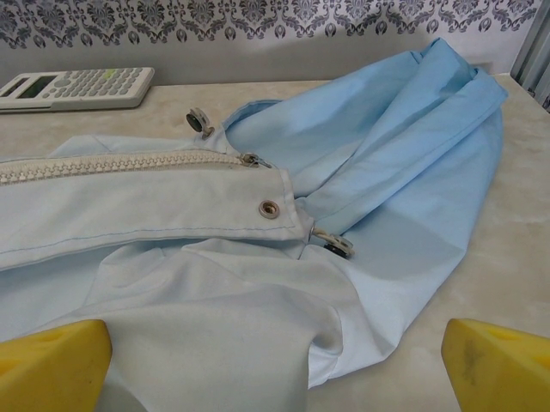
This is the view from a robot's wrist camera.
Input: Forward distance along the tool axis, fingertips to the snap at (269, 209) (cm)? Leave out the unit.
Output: 8.8
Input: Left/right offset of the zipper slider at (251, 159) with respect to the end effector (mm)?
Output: 14 left
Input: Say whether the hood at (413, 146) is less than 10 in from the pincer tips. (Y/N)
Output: Y
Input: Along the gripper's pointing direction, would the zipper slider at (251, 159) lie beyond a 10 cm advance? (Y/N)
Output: Y
